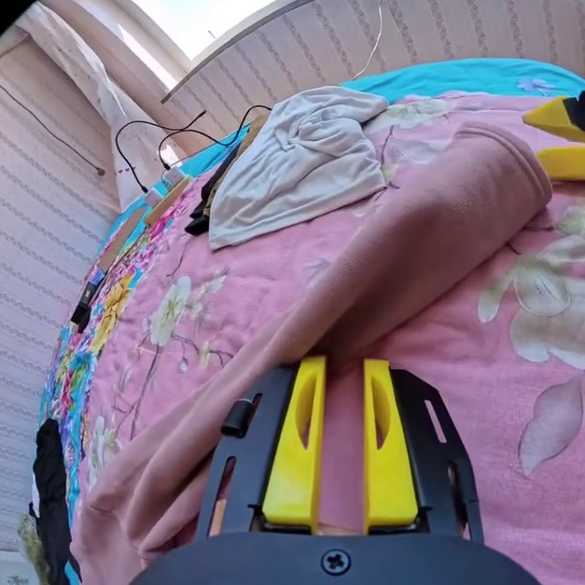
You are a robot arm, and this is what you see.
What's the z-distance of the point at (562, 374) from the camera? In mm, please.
Looks like 88 millimetres.

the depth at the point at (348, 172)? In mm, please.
About 285 millimetres from the camera.

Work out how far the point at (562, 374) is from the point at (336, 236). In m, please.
Just about 0.220 metres.

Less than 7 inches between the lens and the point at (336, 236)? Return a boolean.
False

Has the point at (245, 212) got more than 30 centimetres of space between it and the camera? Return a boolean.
True

